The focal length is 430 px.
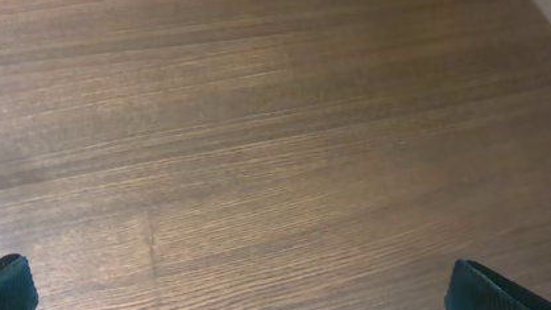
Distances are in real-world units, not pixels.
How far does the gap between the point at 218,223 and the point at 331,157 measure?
0.393 ft

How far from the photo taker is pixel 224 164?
38.3 cm

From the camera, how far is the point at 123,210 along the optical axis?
0.354 metres

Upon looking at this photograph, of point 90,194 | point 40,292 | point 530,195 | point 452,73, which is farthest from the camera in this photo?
point 452,73

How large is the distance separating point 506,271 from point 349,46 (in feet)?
0.821

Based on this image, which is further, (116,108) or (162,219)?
(116,108)

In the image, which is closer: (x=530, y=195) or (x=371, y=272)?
(x=371, y=272)

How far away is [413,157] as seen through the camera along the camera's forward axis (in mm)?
412

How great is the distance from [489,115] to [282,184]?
0.738 feet

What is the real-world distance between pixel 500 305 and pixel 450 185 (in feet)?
1.132

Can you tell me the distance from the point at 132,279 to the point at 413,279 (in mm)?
227

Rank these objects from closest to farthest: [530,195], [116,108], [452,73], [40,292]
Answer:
1. [40,292]
2. [116,108]
3. [530,195]
4. [452,73]

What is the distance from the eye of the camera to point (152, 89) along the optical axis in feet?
1.317

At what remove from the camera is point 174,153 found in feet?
1.246

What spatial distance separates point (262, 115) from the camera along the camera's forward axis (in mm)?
407

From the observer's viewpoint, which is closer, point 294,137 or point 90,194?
point 90,194

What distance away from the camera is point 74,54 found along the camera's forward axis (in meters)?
0.403

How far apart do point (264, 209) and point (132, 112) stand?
151 millimetres

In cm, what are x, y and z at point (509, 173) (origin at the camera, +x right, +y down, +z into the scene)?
(21.8, 1.6, 42.0)

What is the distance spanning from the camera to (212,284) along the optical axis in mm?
344

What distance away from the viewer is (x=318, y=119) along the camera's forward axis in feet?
1.357

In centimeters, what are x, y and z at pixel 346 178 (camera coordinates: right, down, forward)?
(6.3, 2.1, 39.4)

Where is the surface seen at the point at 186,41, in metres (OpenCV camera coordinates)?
(-0.092, -0.117, 0.428)
